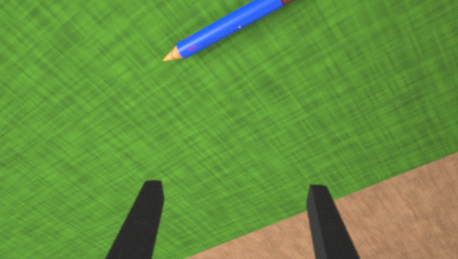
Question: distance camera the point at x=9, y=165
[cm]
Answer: Approximately 38.2 cm.

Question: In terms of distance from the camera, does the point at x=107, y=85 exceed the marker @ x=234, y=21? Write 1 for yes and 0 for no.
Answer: 1

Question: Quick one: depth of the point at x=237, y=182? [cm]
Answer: The depth is 38.5 cm.

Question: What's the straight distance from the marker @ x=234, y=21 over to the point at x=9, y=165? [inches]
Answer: It comes to 11.9 in.

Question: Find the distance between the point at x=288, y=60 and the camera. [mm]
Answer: 288 mm, roughly.

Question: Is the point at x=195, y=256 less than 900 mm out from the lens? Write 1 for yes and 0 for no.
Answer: 0

